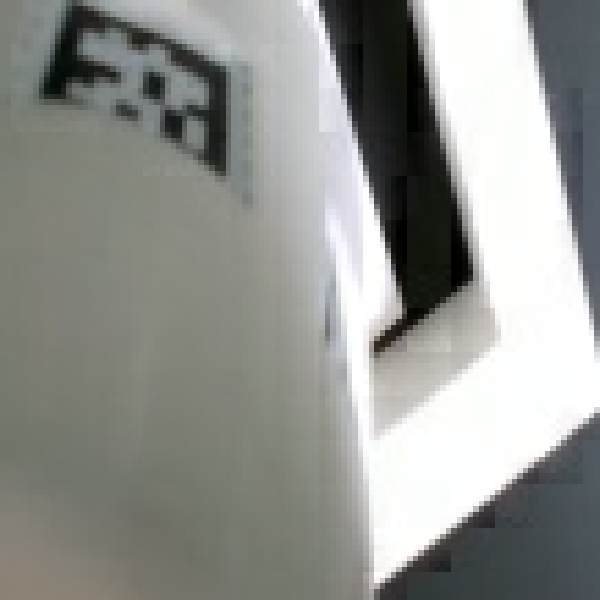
Operator: Is it more than 20 inches from the camera to point column 542, row 35? Yes or no?
Robot: No
Operator: What depth would a depth sensor at the camera report for point column 558, row 57? Round it.
Robot: 9 inches, roughly.
Operator: Point column 421, row 195 — depth? Round it.
Robot: About 9 inches from the camera.
Operator: Please report the distance between the lens and point column 382, row 145. Round it.
Robot: It's about 9 inches away.
